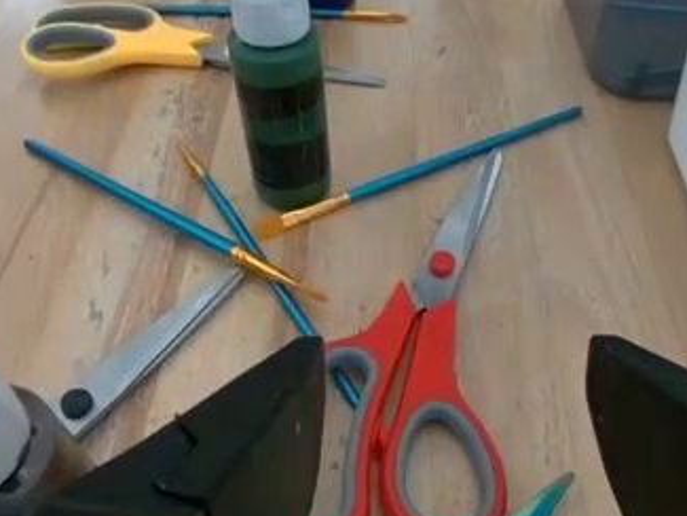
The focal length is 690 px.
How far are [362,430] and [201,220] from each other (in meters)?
0.122

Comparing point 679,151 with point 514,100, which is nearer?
point 679,151

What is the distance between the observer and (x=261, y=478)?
0.239 ft

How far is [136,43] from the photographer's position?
0.358 m

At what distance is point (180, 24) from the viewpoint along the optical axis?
15.38 inches

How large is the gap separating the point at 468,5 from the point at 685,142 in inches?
6.63

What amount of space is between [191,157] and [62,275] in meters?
0.078

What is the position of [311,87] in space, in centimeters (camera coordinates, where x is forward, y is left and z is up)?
(25.0, 1.1, 6.2)

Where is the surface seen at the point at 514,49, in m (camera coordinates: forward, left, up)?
(0.369, -0.095, 0.115)

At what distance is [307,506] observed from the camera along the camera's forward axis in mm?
94

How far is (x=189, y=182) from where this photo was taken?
0.999 ft

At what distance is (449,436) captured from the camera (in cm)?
22.2

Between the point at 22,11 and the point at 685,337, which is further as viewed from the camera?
the point at 22,11

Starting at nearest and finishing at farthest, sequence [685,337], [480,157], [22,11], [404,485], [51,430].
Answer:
[51,430] → [404,485] → [685,337] → [480,157] → [22,11]

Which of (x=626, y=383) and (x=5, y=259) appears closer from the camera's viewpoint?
(x=626, y=383)

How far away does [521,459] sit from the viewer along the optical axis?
217 mm

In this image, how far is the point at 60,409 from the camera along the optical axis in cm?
23.1

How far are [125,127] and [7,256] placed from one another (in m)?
0.086

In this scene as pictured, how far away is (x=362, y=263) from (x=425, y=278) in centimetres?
2.7

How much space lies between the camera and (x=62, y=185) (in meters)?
0.306

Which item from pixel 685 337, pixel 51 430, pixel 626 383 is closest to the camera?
pixel 626 383

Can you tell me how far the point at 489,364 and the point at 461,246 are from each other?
5.3cm

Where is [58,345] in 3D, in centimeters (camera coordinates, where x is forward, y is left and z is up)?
(25.1, 10.2, -3.1)
